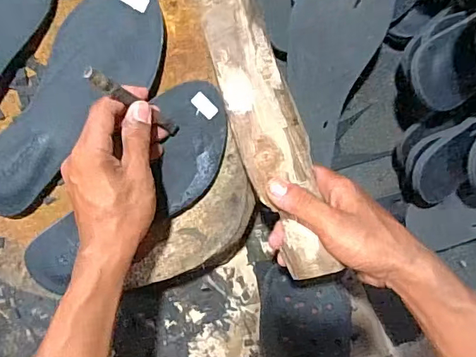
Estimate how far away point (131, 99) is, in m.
0.384
